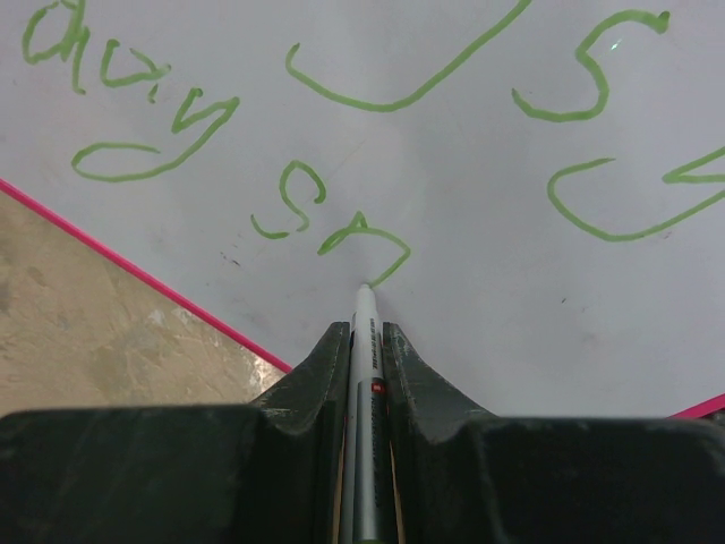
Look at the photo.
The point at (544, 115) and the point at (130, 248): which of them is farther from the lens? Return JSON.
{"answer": "point at (130, 248)"}
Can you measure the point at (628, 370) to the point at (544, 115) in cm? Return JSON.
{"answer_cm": 11.6}
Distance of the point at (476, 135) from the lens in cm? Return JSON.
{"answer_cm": 14.7}
